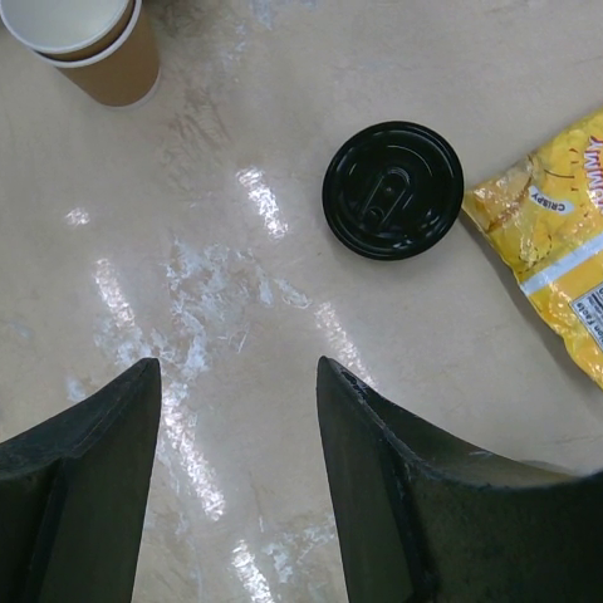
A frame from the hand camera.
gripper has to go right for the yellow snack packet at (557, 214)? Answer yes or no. Yes
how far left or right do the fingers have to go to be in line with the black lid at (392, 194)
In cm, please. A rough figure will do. Right 10 cm
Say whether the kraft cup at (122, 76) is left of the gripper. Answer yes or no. Yes
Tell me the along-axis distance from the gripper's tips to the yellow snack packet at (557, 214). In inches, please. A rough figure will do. Around 7 in
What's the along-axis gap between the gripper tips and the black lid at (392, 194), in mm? Around 194 mm
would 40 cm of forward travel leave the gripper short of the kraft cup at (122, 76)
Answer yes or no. No
